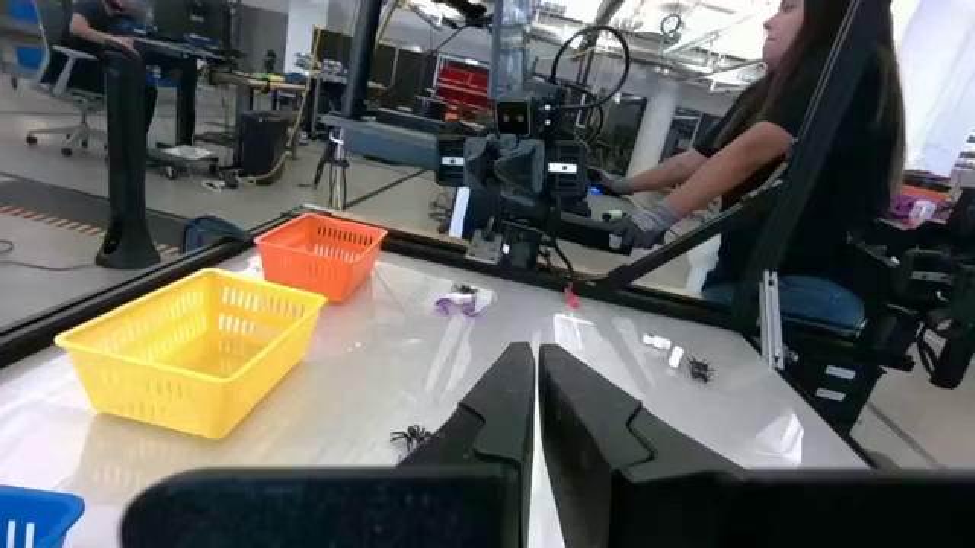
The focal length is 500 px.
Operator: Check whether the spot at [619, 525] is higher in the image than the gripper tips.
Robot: no
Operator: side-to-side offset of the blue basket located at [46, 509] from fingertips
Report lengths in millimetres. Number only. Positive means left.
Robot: 188
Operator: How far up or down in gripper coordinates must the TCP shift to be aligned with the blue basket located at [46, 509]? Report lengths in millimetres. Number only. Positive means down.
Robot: 97
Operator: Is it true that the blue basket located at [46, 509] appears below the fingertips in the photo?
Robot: yes
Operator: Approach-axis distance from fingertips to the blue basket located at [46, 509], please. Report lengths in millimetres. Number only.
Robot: 55
